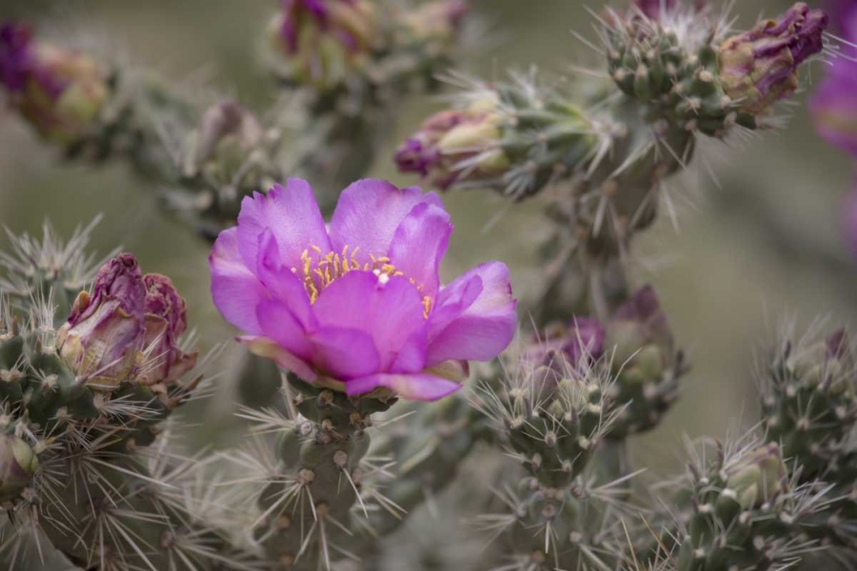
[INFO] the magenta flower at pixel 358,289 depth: 31.5 centimetres
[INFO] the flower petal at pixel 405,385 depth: 31.6 centimetres
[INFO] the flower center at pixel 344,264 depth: 34.2 centimetres
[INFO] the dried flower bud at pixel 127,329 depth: 33.7 centimetres
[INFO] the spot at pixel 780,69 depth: 36.2 centimetres
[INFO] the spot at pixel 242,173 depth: 42.2 centimetres
